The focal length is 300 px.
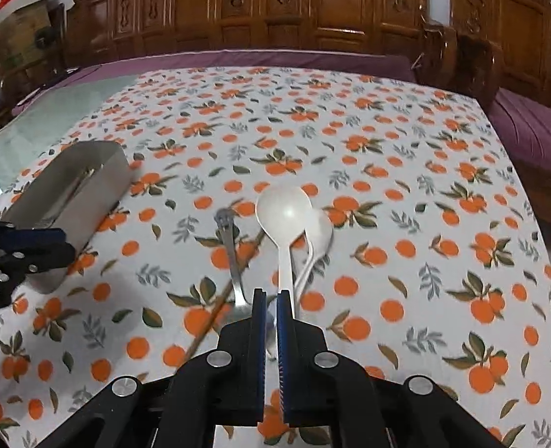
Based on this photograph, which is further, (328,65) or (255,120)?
(328,65)

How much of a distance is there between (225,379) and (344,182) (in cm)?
30.1

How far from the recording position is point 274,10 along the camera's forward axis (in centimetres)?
107.5

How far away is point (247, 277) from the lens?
263 millimetres

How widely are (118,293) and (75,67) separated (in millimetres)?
2077

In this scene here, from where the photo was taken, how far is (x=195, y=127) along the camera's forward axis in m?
0.456

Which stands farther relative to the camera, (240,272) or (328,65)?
(328,65)

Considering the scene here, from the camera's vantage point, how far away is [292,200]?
29.8 centimetres

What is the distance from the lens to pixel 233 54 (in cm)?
112.6

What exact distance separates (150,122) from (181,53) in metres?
1.011

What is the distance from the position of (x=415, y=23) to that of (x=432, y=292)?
1.182 m

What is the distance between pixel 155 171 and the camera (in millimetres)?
384

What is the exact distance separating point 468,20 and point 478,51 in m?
0.491

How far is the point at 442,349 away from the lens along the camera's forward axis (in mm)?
203

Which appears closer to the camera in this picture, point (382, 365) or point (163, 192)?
point (382, 365)

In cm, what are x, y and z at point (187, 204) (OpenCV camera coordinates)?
(-10.0, -2.2, 33.5)

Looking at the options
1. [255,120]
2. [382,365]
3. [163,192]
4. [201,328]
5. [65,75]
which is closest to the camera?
[382,365]

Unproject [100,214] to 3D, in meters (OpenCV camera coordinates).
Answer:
(-0.209, -0.012, 0.318)

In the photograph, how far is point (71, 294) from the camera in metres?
0.254

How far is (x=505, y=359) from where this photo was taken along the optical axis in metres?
0.185

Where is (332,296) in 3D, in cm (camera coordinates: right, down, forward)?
(4.8, 6.1, 24.7)

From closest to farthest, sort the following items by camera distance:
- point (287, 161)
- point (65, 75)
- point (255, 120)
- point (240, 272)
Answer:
point (240, 272) < point (287, 161) < point (255, 120) < point (65, 75)

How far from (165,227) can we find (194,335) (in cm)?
13.1
